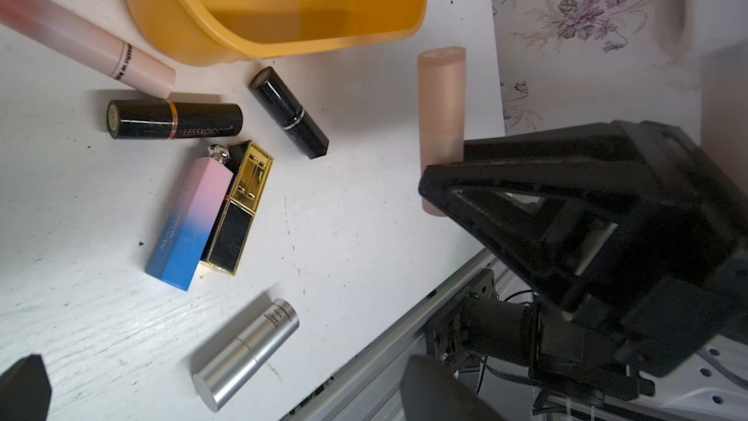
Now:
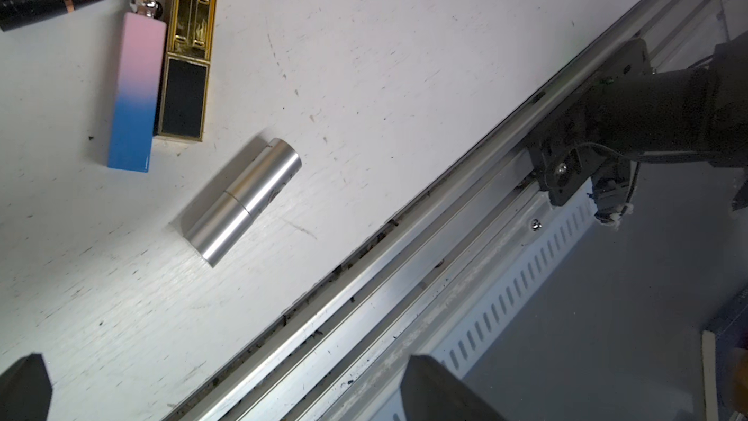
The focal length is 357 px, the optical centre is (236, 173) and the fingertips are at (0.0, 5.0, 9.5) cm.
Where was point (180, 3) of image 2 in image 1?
[247, 163]
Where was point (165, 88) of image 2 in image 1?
[220, 225]
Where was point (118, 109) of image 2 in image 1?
[181, 230]
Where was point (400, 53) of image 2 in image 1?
[361, 237]
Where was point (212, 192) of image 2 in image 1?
[227, 332]
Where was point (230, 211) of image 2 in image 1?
[240, 359]
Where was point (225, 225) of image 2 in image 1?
[234, 373]
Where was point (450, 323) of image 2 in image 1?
out of view
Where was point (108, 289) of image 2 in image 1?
[107, 397]
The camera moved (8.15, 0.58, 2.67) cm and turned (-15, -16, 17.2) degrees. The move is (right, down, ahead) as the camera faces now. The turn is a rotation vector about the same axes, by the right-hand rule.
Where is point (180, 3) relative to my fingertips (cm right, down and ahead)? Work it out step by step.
Match in image 1: (247, 163)
Lens distortion: small
Without the rotation = (247, 163) rotated by (15, 16, -17.2) degrees = (333, 45)
Disparity in x = 333 - 180 = 153 px
Pixels from centre = 333 - 236 = 97 px
Depth = (focal length * move right - pixels from centre * move ahead) / disparity = (357 * 8.15 - 97 * 2.67) / 153 = (2909.55 - 258.99) / 153 = 2650.56 / 153 = 17.3 cm
Right of the camera ~ -2.7 cm
Down from the camera ~ -7.7 cm
From the fingertips = (right, down, depth) - fingertips = (-2.7, -7.7, 17.3) - (0.0, 5.0, 9.5) = (-2.7, -12.7, 7.8) cm
Is that point where the fingertips would close? no
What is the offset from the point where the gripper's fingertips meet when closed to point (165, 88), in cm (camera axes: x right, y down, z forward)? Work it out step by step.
Match in image 1: (220, 225)
Lens distortion: small
Without the rotation = (220, 225) rotated by (15, 16, -17.2) degrees = (323, 119)
Disparity in x = 323 - 165 = 158 px
Pixels from centre = 323 - 236 = 87 px
Depth = (focal length * move right - pixels from centre * move ahead) / disparity = (357 * 8.15 - 87 * 2.67) / 158 = (2909.55 - 232.29) / 158 = 2677.26 / 158 = 16.9 cm
Right of the camera ~ -3.4 cm
Down from the camera ~ -3.8 cm
From the fingertips = (right, down, depth) - fingertips = (-3.4, -3.8, 16.9) - (0.0, 5.0, 9.5) = (-3.4, -8.8, 7.4) cm
Is that point where the fingertips would close? no
